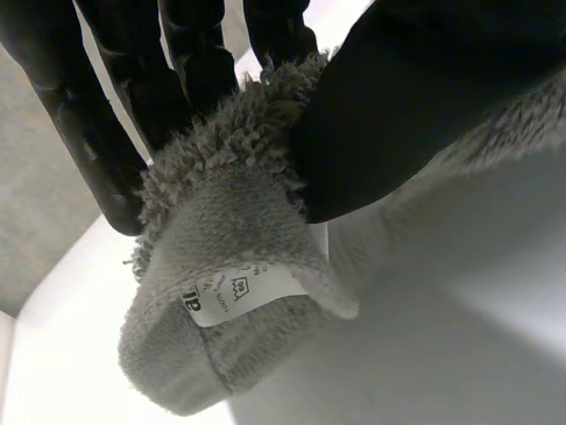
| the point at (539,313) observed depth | 17.5 cm |
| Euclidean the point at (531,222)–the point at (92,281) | 45.7 cm |
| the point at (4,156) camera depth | 60.4 cm |
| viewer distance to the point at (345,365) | 21.6 cm |
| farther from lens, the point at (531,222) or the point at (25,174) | the point at (25,174) |
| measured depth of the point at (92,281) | 51.3 cm |
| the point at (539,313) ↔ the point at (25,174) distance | 64.7 cm |
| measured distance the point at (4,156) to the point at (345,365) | 58.4 cm |
